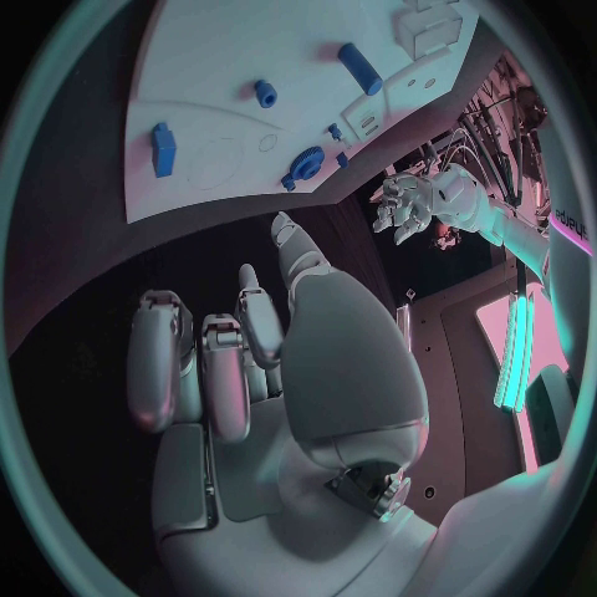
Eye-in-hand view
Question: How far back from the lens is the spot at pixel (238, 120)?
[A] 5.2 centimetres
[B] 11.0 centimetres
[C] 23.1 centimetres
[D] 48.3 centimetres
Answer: B

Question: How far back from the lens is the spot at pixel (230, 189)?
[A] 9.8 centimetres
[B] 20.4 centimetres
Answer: B

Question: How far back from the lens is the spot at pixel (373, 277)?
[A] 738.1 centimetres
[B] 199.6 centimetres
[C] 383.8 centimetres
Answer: B

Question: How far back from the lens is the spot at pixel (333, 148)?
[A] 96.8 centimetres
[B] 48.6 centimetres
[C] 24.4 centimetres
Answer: C

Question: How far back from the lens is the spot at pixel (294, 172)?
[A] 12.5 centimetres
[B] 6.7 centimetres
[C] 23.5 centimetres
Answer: C

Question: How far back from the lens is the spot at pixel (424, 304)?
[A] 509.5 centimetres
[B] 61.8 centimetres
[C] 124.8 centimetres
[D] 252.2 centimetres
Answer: D

